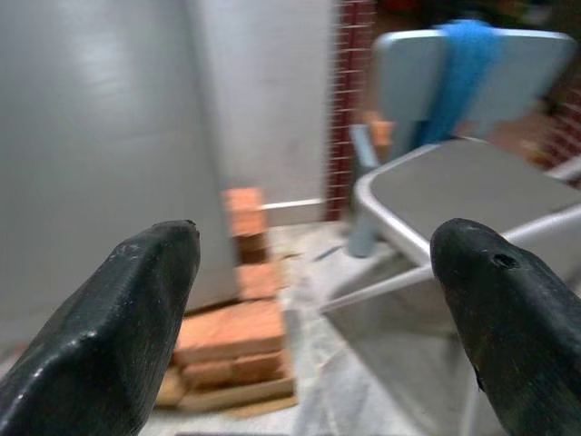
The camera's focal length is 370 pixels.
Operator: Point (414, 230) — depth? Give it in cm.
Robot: Approximately 60.2 cm.
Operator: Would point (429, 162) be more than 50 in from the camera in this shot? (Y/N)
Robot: N.
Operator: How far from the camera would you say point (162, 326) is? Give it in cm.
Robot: Approximately 7.6 cm.
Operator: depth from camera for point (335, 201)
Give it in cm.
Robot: Approximately 115.5 cm.
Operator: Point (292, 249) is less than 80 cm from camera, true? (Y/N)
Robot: N.
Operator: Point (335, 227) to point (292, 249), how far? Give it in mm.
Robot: Approximately 168 mm.
